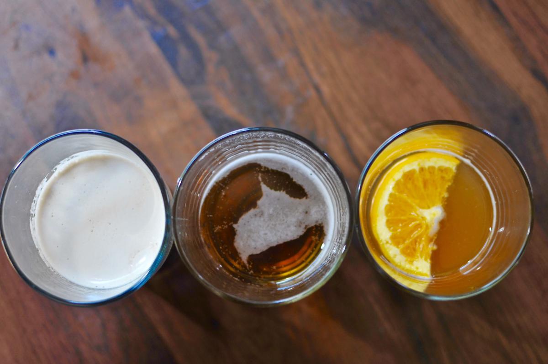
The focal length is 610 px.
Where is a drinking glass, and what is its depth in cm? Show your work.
Location: (503, 196)
Endpoints: (427, 122), (485, 290)
Size in the image = sqrt((485 - 427)^2 + (290 - 122)^2) = 178 px
Actual size: about 8.3 cm
Depth = focal length * actual size / size in the image = 610 * 8.3 / 178 = 28.4 cm
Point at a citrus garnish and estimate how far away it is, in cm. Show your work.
Location: (412, 208)
Endpoints: (397, 267), (425, 152)
Size in the image = sqrt((425 - 397)^2 + (267 - 152)^2) = 118 px
Actual size: about 5.7 cm
Depth = focal length * actual size / size in the image = 610 * 5.7 / 118 = 29.5 cm
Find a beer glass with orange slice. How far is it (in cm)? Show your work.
Location: (445, 209)
Endpoints: (410, 127), (477, 292)
Size in the image = sqrt((477 - 410)^2 + (292 - 127)^2) = 178 px
Actual size: about 8.5 cm
Depth = focal length * actual size / size in the image = 610 * 8.5 / 178 = 29.1 cm
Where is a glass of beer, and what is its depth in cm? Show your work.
Location: (261, 216)
Endpoints: (179, 178), (343, 252)
Size in the image = sqrt((343 - 179)^2 + (252 - 178)^2) = 180 px
Actual size: about 8.8 cm
Depth = focal length * actual size / size in the image = 610 * 8.8 / 180 = 29.8 cm
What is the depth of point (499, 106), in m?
0.306
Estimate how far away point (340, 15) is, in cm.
30.8
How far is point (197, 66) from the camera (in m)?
0.307
